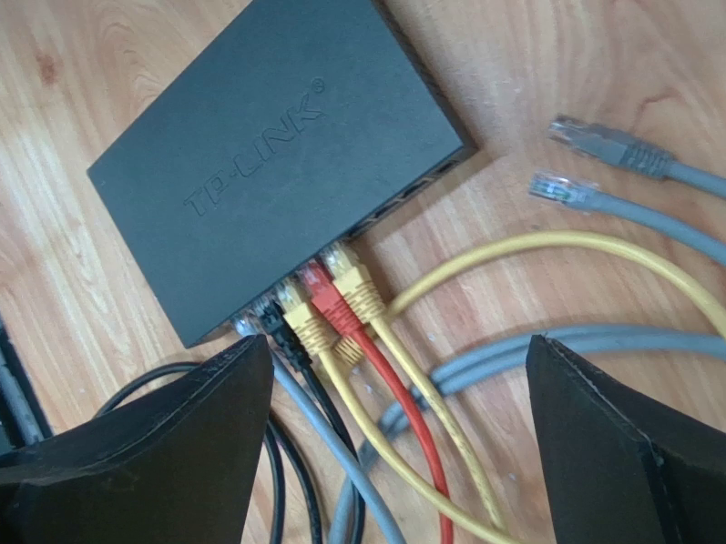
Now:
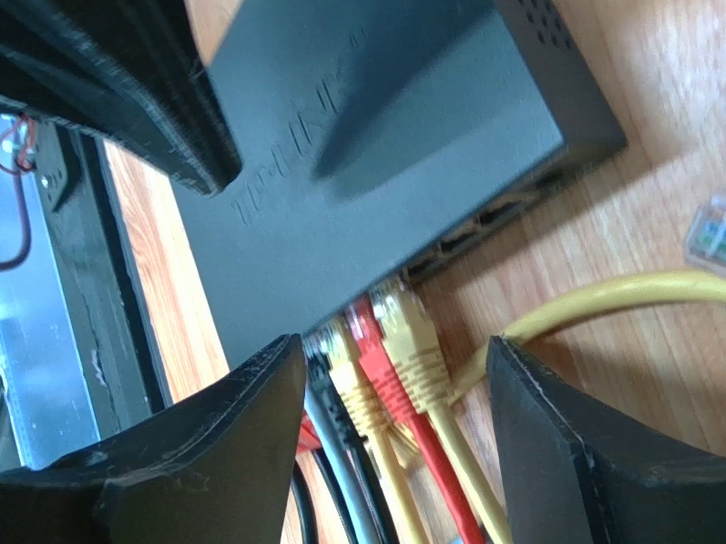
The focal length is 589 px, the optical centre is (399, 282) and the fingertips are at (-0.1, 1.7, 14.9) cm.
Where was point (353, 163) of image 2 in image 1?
[314, 162]
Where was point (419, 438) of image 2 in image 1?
[362, 342]
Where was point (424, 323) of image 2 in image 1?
[360, 265]
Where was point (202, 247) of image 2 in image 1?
[142, 243]
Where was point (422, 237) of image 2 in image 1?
[369, 208]
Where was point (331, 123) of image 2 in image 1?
[292, 138]
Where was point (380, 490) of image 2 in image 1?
[326, 394]
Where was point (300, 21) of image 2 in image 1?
[263, 72]
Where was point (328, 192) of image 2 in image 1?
[291, 183]
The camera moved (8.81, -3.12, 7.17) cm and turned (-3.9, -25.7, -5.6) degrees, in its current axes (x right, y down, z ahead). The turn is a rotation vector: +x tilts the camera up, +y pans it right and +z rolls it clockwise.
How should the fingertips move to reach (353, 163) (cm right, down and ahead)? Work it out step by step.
In image 1: (314, 162)
Lens distortion: small
Corrected for the turn = (314, 162) rotated by (3.9, 25.7, 5.6) degrees = (601, 118)
Shift in x = 601 − 353 = 248 px
Pixels from centre = 601 − 399 = 202 px
Depth = (focal length × move right − pixels from centre × move ahead) ÷ shift = (589 × 8.81 − 202 × 7.17) ÷ 248 = (5189.09 − 1448.34) ÷ 248 = 3740.75 ÷ 248 = 15.1 cm
Right of the camera = (x − centre x) × depth ÷ focal length = (353 − 399) × 15.1 ÷ 589 = -1.2 cm
Down from the camera = (y − centre y) × depth ÷ focal length = (163 − 282) × 15.1 ÷ 589 = -3.1 cm
Offset = (right, down, depth) − fingertips = (-1.2, -3.1, 15.1) − (-0.1, 1.7, 14.9) = (-1.1, -4.8, 0.2) cm
Between the fingers? no
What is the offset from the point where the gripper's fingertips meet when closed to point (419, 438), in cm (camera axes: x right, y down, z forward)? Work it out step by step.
In image 1: (362, 342)
Lens distortion: small
Corrected for the turn = (362, 342) rotated by (3.9, 25.7, 5.6) degrees = (633, 314)
Shift in x = 633 − 419 = 214 px
Pixels from centre = 633 − 399 = 234 px
Depth = (focal length × move right − pixels from centre × move ahead) ÷ shift = (589 × 8.81 − 234 × 7.17) ÷ 214 = (5189.09 − 1677.78) ÷ 214 = 3511.31 ÷ 214 = 16.4 cm
Right of the camera = (x − centre x) × depth ÷ focal length = (419 − 399) × 16.4 ÷ 589 = 0.6 cm
Down from the camera = (y − centre y) × depth ÷ focal length = (438 − 282) × 16.4 ÷ 589 = 4.3 cm
Offset = (right, down, depth) − fingertips = (0.6, 4.3, 16.4) − (-0.1, 1.7, 14.9) = (0.7, 2.6, 1.5) cm
Between the fingers? no
